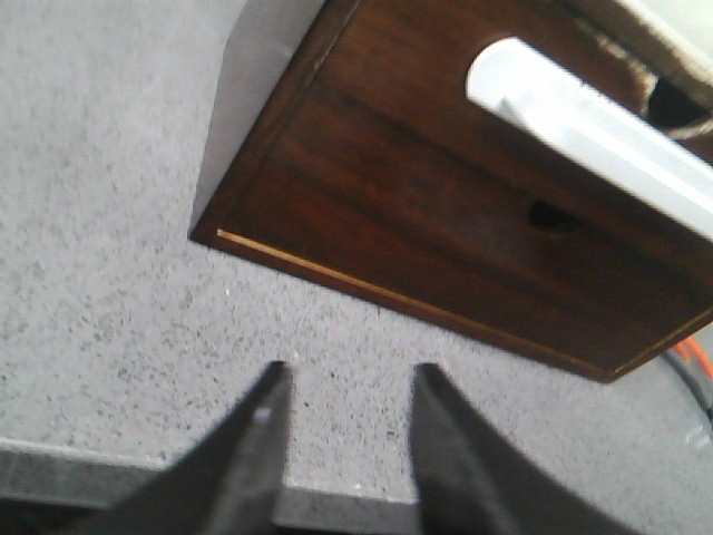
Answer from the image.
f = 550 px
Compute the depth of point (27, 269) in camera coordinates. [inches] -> 9.6
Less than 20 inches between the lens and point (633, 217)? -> Yes
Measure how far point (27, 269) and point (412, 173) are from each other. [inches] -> 7.2
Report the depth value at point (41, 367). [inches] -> 8.6
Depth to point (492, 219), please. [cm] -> 31.1
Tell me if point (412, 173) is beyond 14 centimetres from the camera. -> Yes
